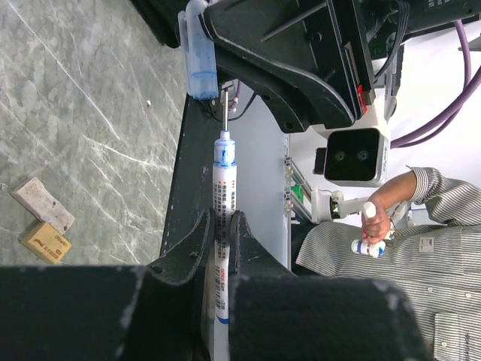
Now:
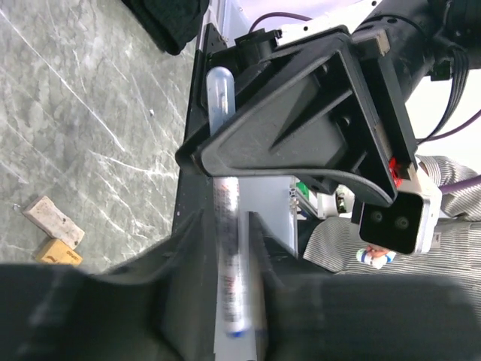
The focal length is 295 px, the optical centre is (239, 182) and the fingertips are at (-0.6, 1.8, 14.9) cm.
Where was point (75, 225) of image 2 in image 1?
[65, 209]
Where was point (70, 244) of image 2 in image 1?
[59, 228]
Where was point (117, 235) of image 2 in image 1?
[109, 224]
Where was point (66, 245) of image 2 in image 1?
[55, 229]
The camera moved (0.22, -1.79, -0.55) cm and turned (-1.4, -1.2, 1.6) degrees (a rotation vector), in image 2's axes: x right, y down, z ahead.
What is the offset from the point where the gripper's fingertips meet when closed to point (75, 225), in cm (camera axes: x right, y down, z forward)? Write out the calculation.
Same point in image 1: (65, 209)
Lens distortion: small
With the camera's turn undone = (65, 209) rotated by (1.4, 1.2, -1.6) degrees = (74, 206)
Disparity in y = 206 − 225 = -19 px
Pixels from centre = 206 − 182 = 24 px
Depth = (focal length × move down − pixels from centre × move ahead) ÷ disparity = (295 × (-1.79) − 24 × (-0.55)) ÷ (-19) = (-528.05 − (-13.2)) ÷ (-19) = -514.85 ÷ (-19) = 27.1 cm
Right of the camera = (x − centre x) × depth ÷ focal length = (75 − 239) × 27.1 ÷ 295 = -15.1 cm
Down from the camera = (y − centre y) × depth ÷ focal length = (225 − 182) × 27.1 ÷ 295 = 4.0 cm
From the fingertips = (right, down, depth) − fingertips = (-15.1, 4.0, 27.1) − (-0.6, 1.8, 14.9) = (-14.5, 2.2, 12.2) cm
Between the fingers? no
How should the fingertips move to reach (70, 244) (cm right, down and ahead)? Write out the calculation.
Same point in image 1: (59, 228)
Lens distortion: small
With the camera's turn undone = (59, 228) rotated by (1.4, 1.2, -1.6) degrees = (69, 225)
Disparity in y = 225 − 244 = -19 px
Pixels from centre = 225 − 182 = 43 px
Depth = (focal length × move down − pixels from centre × move ahead) ÷ disparity = (295 × (-1.79) − 43 × (-0.55)) ÷ (-19) = (-528.05 − (-23.65)) ÷ (-19) = -504.4 ÷ (-19) = 26.5 cm
Right of the camera ≈ -15.4 cm
Down from the camera ≈ 5.6 cm
From the fingertips = (right, down, depth) − fingertips = (-15.4, 5.6, 26.5) − (-0.6, 1.8, 14.9) = (-14.8, 3.8, 11.6) cm
Between the fingers? no
